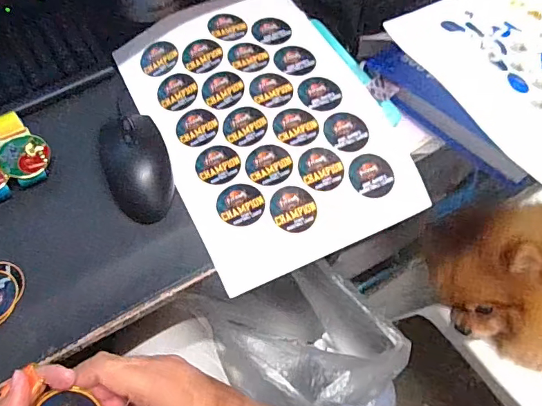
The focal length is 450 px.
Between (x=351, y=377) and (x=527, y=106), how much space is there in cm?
34.4

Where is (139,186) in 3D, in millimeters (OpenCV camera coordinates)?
(-119, -15, 393)

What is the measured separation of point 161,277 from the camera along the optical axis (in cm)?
37.3

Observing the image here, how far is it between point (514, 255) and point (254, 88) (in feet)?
1.216

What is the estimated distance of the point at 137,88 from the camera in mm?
454

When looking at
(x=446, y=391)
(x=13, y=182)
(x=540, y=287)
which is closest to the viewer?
(x=13, y=182)

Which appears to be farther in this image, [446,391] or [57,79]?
[446,391]

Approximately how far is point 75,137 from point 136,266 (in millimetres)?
148

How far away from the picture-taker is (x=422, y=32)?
1.522ft

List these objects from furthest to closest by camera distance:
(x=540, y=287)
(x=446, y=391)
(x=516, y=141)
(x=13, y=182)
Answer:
(x=446, y=391) → (x=540, y=287) → (x=516, y=141) → (x=13, y=182)

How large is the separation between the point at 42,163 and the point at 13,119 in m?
0.059

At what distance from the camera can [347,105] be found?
1.504ft

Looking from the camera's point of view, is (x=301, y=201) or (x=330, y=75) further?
(x=330, y=75)

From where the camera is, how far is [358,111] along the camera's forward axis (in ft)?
1.502

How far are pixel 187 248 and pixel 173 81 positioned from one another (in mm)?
181

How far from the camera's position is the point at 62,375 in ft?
0.881

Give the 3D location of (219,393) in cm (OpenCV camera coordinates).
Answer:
(-3.4, 11.8, 28.6)

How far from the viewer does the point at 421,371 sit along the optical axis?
98.5cm

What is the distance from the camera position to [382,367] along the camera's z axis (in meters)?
0.584

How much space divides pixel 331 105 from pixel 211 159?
0.418ft

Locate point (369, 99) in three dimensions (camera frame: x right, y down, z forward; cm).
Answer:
(9.0, -10.1, 46.8)

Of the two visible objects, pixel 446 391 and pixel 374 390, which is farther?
pixel 446 391

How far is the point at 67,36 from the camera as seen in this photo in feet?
1.513
